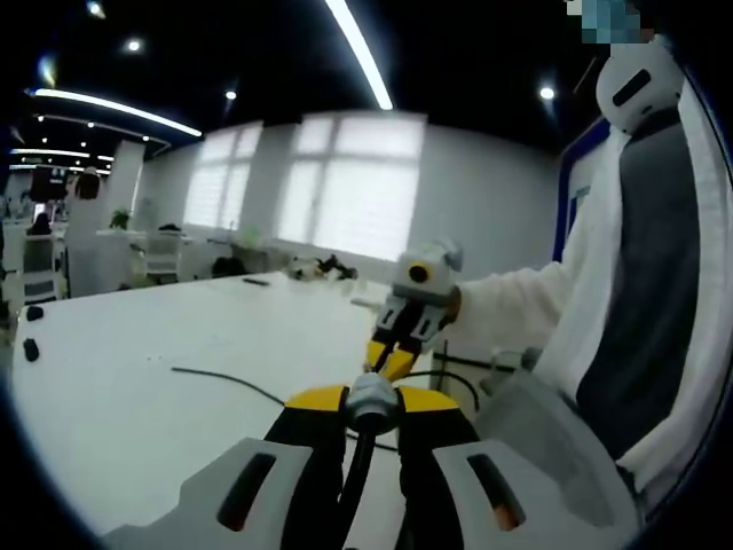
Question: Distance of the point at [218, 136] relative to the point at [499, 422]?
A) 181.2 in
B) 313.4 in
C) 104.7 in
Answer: A) 181.2 in

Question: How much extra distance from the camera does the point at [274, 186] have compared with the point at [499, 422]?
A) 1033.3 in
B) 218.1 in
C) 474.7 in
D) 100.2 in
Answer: D) 100.2 in

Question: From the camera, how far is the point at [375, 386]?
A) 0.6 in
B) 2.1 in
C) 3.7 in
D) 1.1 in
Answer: C) 3.7 in

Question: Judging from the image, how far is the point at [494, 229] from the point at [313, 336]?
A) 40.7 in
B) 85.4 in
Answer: B) 85.4 in

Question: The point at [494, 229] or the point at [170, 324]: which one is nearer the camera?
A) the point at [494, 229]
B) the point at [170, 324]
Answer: B) the point at [170, 324]

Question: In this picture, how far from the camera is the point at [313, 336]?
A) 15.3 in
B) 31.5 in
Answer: B) 31.5 in

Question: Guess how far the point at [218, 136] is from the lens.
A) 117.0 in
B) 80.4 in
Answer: A) 117.0 in

